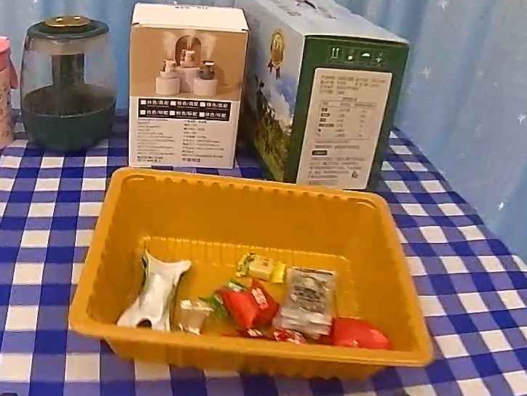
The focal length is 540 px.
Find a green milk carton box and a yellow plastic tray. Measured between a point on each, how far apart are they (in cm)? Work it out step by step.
Green milk carton box: pixel (323, 72), depth: about 53.4 cm
Yellow plastic tray: pixel (210, 221), depth: about 54.2 cm
Difference in the image plane: about 19.6 cm
Depth difference = 54.2 - 53.4 = 0.8 cm
Straight-line distance = sqrt(difference in the image plane^2 + depth difference^2) = sqrt(19.6^2 + 0.8^2) = 19.6 cm
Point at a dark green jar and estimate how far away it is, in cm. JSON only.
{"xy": [68, 66], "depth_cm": 61.6}
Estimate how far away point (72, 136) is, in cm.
66.5
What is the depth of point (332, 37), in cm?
51.2
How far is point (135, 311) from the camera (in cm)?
44.1
